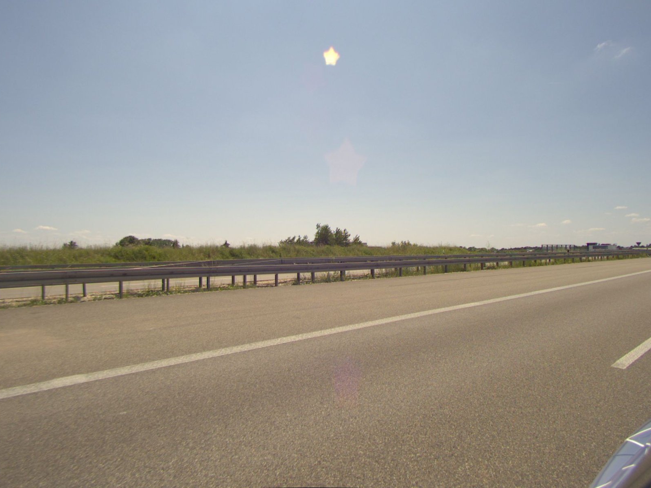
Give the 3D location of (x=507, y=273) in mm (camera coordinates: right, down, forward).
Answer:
(8859, 1378, 19899)

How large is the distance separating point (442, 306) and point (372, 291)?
129 inches

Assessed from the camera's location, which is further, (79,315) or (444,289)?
(444,289)

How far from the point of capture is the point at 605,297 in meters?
11.1

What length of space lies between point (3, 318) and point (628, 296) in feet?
49.5

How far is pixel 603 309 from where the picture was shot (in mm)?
9294

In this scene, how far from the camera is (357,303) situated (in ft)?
31.9

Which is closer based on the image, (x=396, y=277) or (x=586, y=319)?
(x=586, y=319)

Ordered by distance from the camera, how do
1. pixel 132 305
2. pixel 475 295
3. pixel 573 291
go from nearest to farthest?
pixel 132 305, pixel 475 295, pixel 573 291

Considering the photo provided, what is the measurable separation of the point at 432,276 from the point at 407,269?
3.45 m

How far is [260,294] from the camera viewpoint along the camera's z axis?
11.6 meters

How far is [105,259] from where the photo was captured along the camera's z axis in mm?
23840

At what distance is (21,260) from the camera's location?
21.2 meters

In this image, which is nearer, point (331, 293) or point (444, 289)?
point (331, 293)

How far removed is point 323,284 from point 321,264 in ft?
4.94

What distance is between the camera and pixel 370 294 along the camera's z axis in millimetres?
11695

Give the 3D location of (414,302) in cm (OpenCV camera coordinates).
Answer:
(218, 138, 993)

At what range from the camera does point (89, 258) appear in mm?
23722

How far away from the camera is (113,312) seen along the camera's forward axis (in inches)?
332

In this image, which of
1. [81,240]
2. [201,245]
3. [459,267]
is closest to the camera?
[459,267]

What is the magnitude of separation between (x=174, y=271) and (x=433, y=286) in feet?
27.6

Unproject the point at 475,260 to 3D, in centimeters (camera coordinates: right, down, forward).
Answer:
(868, 91, 2372)

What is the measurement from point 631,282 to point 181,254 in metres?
24.6
